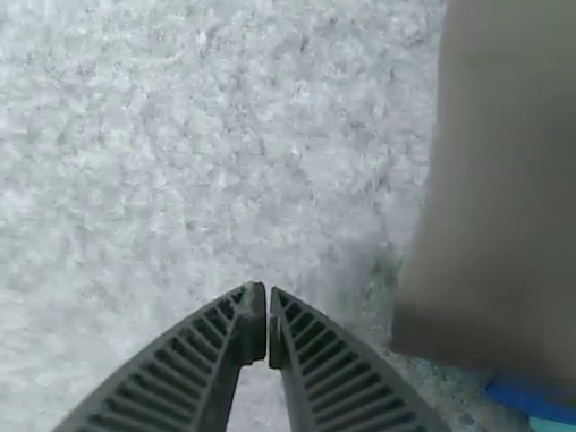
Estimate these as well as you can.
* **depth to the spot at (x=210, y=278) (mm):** 177
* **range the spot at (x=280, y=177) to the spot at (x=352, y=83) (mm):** 46
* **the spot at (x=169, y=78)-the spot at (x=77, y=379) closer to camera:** spot at (x=77, y=379)
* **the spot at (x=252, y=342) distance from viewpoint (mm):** 121
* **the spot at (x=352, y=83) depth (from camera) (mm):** 195
